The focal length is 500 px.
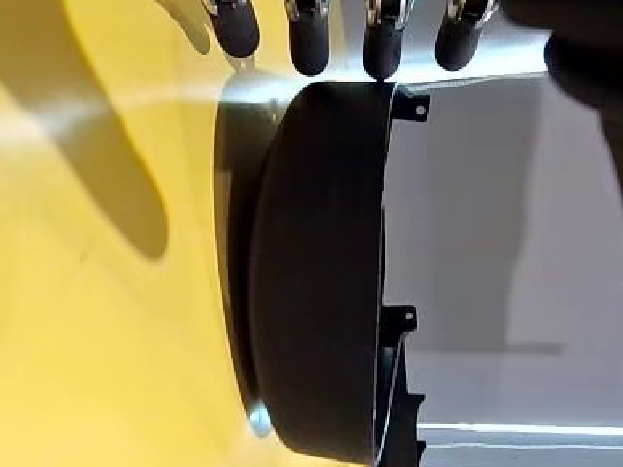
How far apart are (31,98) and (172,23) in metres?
0.060

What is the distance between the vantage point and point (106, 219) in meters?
0.112

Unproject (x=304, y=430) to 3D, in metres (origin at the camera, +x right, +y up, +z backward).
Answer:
(-0.002, -0.075, -0.193)

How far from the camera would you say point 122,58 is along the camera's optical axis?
117mm

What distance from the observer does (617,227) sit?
0.966 metres

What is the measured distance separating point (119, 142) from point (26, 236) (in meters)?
0.034

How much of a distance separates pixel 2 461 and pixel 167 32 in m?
0.106

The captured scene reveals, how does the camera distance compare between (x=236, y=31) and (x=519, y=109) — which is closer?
(x=236, y=31)

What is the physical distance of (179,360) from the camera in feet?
0.472

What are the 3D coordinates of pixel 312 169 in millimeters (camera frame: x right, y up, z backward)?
(1, 24, -183)

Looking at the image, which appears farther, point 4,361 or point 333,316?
point 333,316

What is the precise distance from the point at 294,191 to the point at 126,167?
72 mm

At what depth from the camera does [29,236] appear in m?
0.091

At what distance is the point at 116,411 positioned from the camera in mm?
117

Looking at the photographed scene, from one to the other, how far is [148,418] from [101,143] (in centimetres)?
6.9

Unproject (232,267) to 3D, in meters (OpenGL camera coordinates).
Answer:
(-0.028, -0.012, -0.181)

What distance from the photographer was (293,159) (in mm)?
184

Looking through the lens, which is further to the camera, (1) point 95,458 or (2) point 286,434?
(2) point 286,434

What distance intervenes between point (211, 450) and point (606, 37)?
0.516 ft

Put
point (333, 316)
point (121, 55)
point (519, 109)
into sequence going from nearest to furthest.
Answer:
point (121, 55)
point (333, 316)
point (519, 109)

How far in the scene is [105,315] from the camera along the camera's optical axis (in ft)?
0.367

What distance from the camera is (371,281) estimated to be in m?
0.171

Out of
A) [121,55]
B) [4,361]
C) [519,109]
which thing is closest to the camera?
[4,361]
